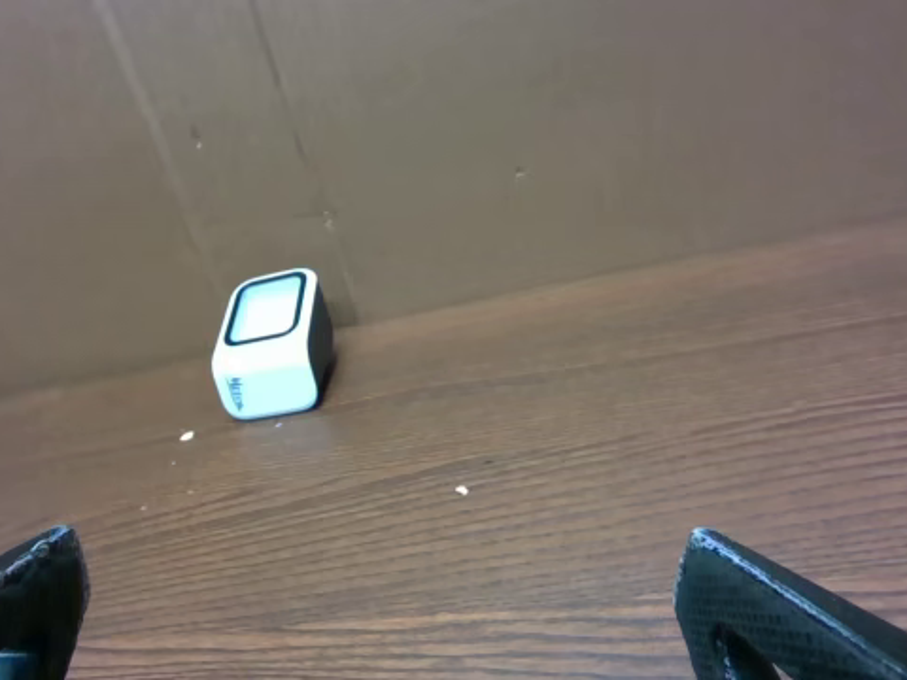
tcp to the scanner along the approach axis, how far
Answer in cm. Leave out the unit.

39.7

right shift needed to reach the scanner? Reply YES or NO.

NO.

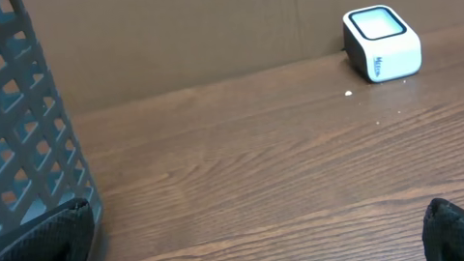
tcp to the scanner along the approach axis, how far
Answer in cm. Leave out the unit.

39.9

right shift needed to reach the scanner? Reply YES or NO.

YES.

